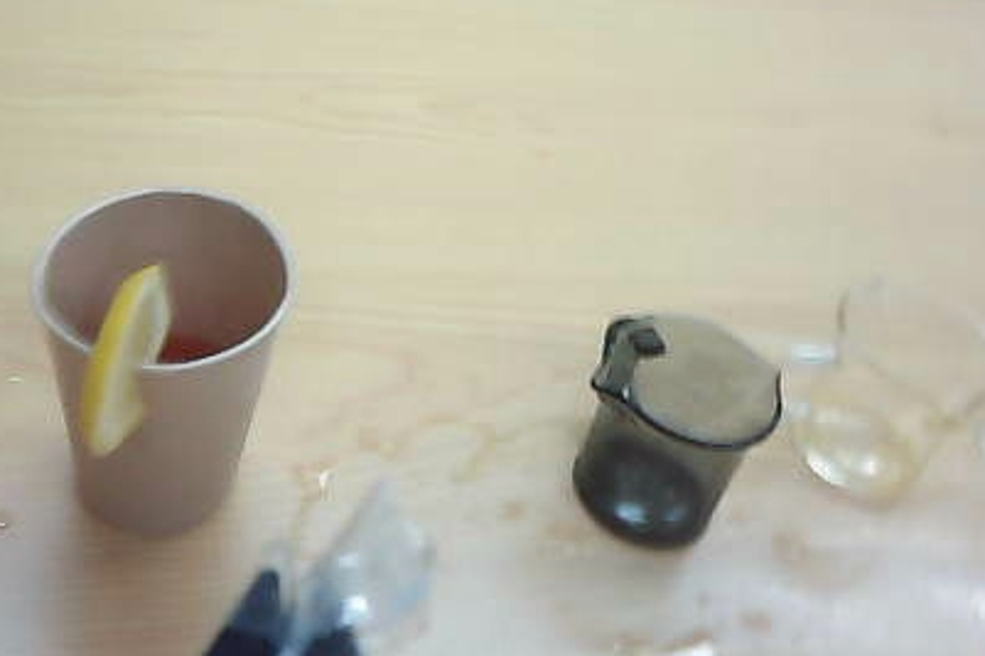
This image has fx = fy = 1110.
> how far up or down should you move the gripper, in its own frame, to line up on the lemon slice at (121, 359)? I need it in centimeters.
The up/down offset of the lemon slice at (121, 359) from the tool axis, in the gripper's frame, is 9.7 cm down.
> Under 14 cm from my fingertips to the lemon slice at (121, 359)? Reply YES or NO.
NO
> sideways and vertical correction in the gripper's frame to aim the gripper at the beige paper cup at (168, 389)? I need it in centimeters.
Move the gripper 5.6 cm left and 12.2 cm down.
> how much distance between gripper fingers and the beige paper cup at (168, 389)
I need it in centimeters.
About 21.9 cm straight-line.
